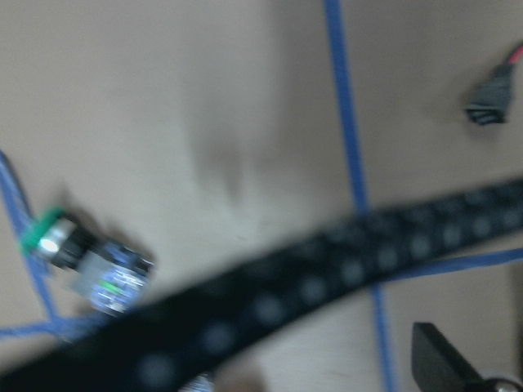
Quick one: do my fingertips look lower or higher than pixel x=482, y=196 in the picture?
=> lower
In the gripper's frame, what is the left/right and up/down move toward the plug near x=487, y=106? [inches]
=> 4.8 in right; 4.1 in up
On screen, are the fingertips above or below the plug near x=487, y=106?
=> below
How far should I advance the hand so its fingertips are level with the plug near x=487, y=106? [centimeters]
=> 7.9 cm
